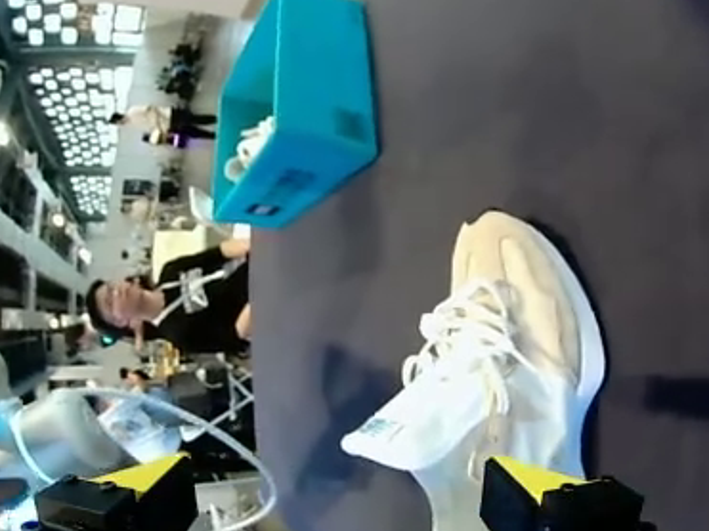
**Question:** How far do you reckon the shoe at [488, 400] is from the spot at [599, 233], in centimeters?
**Answer:** 14.9

**Question:** Can you tell how far the shoe at [488, 400] is from the camera, in centimeters?
**Answer:** 20.9

**Question:** Tell me how far into the scene the spot at [599, 233] sits, measured from the camera. I need it in centimeters.
**Answer:** 25.2

**Question:** Looking at this photo, is the spot at [222, 186] or the spot at [415, 111] farther from where the picture was taken?
**Answer:** spot at [222, 186]

**Question:** How far is the spot at [430, 151] from where the picture was taken, in centimeters?
**Answer:** 42.0

**Question:** How far off is the spot at [537, 113] from the spot at [430, 151], in centimeters?
**Answer:** 14.1

**Question:** Between the spot at [222, 186] and the spot at [430, 302], what's the distance, in centimeters?
**Answer:** 53.1

